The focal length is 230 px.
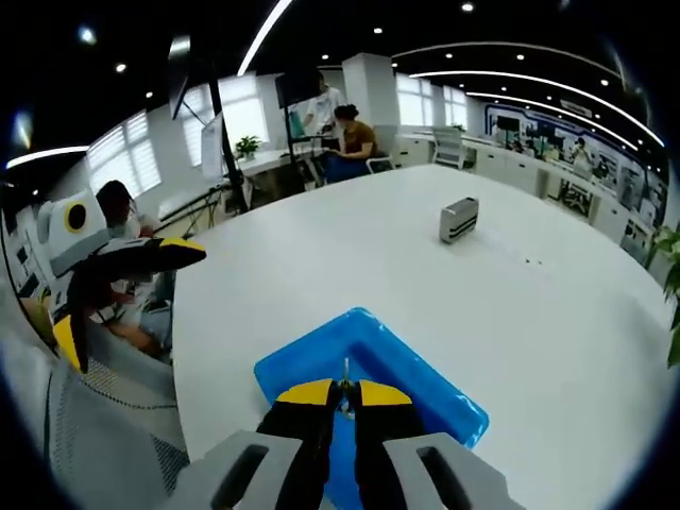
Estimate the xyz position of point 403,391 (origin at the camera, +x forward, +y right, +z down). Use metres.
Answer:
(0.190, 0.059, 0.117)

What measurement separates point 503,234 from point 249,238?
0.585 metres

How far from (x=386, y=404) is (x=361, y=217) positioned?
47.0 centimetres

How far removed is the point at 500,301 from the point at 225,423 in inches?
14.90

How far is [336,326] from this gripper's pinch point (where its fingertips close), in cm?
8.4

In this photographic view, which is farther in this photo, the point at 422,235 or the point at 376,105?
the point at 376,105

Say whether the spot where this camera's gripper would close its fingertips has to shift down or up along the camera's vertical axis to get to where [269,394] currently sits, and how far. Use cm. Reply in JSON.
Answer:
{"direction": "down", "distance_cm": 3.7}

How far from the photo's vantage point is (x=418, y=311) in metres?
0.273

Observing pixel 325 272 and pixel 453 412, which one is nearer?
pixel 453 412

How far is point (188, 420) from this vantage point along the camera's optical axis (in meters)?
0.165

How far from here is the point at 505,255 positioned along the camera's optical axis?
1.123 ft

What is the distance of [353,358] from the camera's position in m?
0.225

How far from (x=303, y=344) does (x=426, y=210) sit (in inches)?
18.01

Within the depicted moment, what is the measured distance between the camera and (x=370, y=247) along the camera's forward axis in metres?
0.406

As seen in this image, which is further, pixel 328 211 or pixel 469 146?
pixel 469 146

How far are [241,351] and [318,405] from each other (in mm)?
214

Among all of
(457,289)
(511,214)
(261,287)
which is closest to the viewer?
(457,289)

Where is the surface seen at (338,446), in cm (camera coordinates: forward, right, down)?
(15.2, -0.4, 15.4)

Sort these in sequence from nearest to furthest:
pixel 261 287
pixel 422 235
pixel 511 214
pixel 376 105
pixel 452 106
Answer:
pixel 261 287
pixel 422 235
pixel 511 214
pixel 376 105
pixel 452 106

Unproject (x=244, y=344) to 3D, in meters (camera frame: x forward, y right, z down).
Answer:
(0.257, -0.125, 0.095)

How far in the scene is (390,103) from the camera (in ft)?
9.841

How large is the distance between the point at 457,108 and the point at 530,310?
656.4cm

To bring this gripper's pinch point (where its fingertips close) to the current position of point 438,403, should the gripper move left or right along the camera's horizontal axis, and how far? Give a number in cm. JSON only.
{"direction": "right", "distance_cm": 7.5}

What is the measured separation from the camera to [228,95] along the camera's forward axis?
8.041ft

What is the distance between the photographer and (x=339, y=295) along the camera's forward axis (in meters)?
0.313

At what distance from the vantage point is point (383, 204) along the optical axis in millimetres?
569

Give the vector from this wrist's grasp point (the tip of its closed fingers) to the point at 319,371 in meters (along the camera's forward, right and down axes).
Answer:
(0.091, -0.028, 0.043)
